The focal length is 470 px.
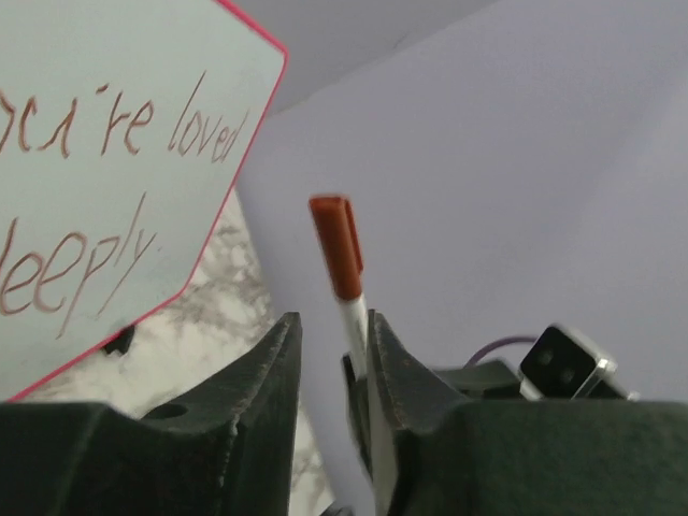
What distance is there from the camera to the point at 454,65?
86.4cm

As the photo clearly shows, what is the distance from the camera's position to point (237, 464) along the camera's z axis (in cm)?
6.4

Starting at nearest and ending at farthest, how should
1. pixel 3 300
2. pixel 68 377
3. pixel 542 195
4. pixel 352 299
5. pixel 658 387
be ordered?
pixel 352 299 → pixel 3 300 → pixel 68 377 → pixel 658 387 → pixel 542 195

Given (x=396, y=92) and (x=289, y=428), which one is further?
(x=396, y=92)

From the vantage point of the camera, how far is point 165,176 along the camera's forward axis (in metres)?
0.360

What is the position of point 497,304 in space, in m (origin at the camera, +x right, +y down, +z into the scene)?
(0.258, 0.079, 0.773)

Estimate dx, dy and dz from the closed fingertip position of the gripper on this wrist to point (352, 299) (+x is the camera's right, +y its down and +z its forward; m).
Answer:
(0.006, -0.006, 0.020)

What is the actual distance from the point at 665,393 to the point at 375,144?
2.072 ft

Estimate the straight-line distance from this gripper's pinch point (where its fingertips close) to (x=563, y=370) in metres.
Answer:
0.190

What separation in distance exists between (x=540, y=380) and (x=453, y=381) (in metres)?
0.070

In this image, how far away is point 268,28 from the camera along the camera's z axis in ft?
2.446

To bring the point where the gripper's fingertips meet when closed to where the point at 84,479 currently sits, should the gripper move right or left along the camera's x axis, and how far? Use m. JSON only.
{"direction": "left", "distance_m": 0.016}

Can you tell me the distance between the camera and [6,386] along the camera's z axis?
0.299m

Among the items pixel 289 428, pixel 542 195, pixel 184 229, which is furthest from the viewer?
pixel 542 195

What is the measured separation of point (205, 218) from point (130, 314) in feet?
0.407

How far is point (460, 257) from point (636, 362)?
1.035 ft

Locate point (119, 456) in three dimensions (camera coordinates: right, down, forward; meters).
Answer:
(-0.019, 0.017, 0.039)

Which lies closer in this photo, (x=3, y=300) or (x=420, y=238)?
(x=3, y=300)

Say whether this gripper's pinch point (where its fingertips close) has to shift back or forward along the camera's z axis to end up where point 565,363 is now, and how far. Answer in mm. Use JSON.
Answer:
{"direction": "forward", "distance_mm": 125}

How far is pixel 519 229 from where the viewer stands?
781 millimetres

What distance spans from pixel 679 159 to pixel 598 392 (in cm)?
64.9

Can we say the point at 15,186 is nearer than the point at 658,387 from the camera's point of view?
Yes

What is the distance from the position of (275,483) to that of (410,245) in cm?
75.3

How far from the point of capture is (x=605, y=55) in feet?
2.571

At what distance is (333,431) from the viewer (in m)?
0.808

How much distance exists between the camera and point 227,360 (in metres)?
0.639

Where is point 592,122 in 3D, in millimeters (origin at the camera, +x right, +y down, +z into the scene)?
(421, -230, 773)
